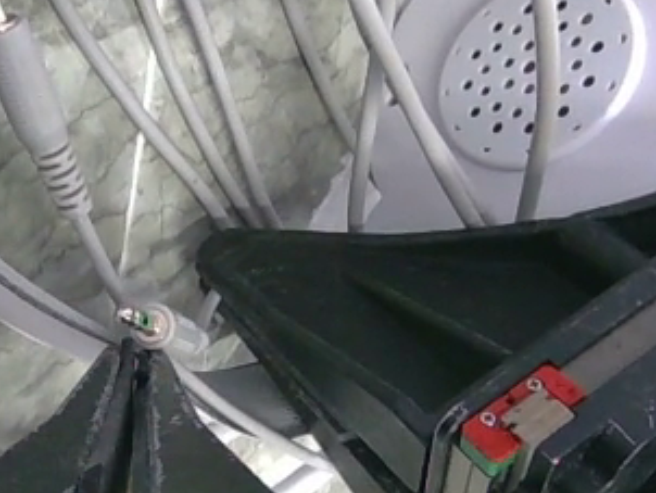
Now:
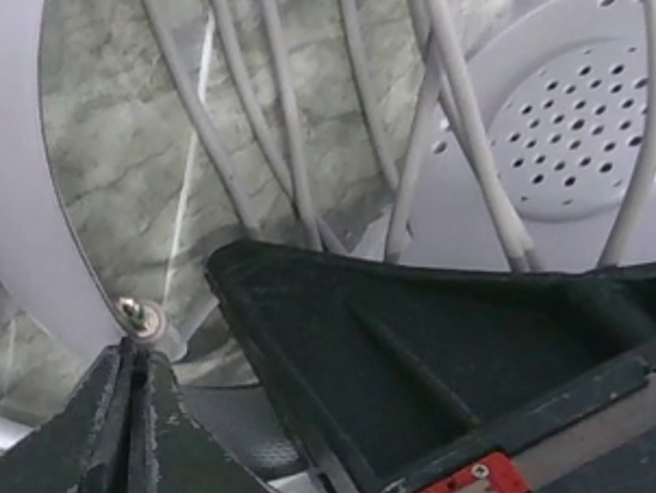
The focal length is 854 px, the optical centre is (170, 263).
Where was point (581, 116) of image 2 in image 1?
[531, 57]
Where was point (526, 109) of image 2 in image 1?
[475, 54]
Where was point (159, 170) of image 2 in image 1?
[115, 113]
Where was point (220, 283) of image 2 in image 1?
moved
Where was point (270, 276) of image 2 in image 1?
moved
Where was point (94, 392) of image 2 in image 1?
on the gripper
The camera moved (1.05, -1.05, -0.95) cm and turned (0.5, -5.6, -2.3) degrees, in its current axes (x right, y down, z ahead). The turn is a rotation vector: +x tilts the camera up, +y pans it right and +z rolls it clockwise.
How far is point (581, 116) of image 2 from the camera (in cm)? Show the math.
Match in image 1: (531, 57)
Lens distortion: small
Corrected for the turn = (531, 57) rotated by (-0.5, 5.6, 2.3) degrees = (641, 72)
Shift in x = 641 − 581 = 60 px
Pixels from centre = 641 − 170 = 471 px
Depth = (focal length × move right − pixels from centre × move ahead) / shift = (854 × 1.05 − 471 × (-0.95)) / 60 = (896.7 − (-447.45)) / 60 = 1344.15 / 60 = 22.4 cm
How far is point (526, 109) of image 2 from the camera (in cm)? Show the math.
Match in image 1: (475, 54)
Lens distortion: small
Corrected for the turn = (475, 54) rotated by (-0.5, 5.6, 2.3) degrees = (581, 68)
Shift in x = 581 − 526 = 55 px
Pixels from centre = 581 − 170 = 411 px
Depth = (focal length × move right − pixels from centre × move ahead) / shift = (854 × 1.05 − 411 × (-0.95)) / 55 = (896.7 − (-390.45)) / 55 = 1287.15 / 55 = 23.4 cm
